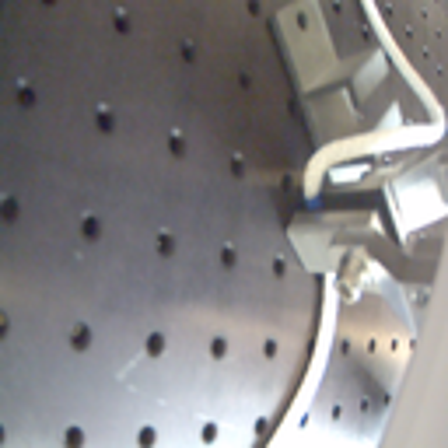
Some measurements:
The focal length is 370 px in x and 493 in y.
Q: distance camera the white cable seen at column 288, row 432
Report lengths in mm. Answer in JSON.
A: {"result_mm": 148}
